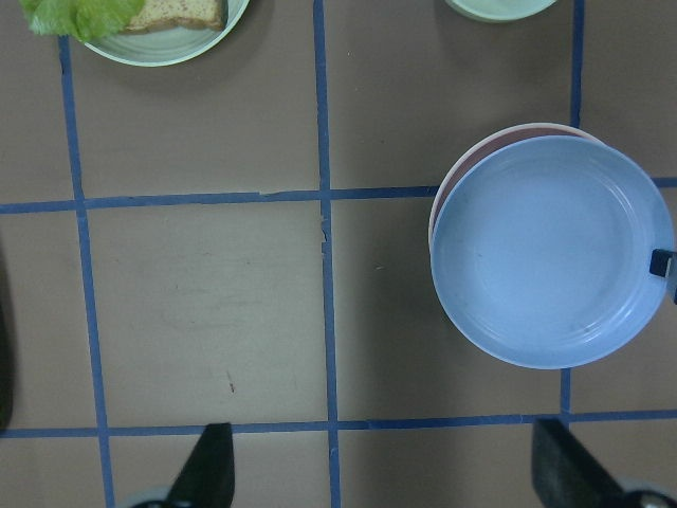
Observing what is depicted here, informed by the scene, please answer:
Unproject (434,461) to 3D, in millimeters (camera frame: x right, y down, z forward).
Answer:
(97, 215, 512)

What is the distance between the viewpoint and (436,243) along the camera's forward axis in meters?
0.457

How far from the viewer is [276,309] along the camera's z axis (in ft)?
1.609

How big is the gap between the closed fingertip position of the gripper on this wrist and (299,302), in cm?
33.4

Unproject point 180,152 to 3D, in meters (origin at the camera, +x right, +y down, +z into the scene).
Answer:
(-0.154, -0.099, 0.469)

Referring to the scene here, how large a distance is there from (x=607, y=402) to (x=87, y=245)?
1.798ft

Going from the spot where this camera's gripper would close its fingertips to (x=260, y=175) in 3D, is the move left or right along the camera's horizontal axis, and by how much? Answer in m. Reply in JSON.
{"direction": "left", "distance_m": 0.090}

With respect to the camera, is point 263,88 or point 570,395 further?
point 570,395

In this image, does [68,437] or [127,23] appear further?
[68,437]

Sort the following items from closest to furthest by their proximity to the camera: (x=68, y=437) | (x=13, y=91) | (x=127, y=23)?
(x=127, y=23), (x=13, y=91), (x=68, y=437)

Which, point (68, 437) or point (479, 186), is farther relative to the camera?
point (68, 437)

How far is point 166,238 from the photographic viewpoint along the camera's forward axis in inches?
18.89

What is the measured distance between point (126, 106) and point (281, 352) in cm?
28.1

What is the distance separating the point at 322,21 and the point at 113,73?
0.201 m

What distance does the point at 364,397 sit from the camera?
1.649 ft

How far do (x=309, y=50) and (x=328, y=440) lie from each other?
15.26 inches

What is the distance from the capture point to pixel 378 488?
515 mm

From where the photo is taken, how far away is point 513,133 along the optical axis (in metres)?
0.441

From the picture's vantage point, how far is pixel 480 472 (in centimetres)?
51.3

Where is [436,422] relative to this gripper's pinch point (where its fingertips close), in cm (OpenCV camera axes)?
(8.6, 11.5, 34.6)

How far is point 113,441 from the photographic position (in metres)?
0.510

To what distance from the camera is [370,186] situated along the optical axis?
475mm

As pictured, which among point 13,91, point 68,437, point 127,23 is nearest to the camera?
point 127,23

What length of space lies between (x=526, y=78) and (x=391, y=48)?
12.9 centimetres

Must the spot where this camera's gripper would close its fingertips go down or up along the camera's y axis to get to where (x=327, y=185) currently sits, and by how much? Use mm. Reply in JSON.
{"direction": "up", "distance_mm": 125}

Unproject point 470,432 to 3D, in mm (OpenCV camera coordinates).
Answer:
(133, 182, 508)
